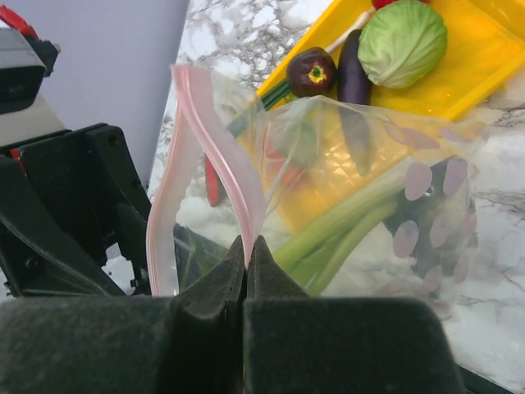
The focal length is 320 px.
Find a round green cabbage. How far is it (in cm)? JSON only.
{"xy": [404, 38], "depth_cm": 36.4}
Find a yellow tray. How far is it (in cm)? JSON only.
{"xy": [486, 51], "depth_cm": 38.4}
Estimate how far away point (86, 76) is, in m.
0.702
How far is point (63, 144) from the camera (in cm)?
19.7
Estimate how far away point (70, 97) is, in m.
0.688
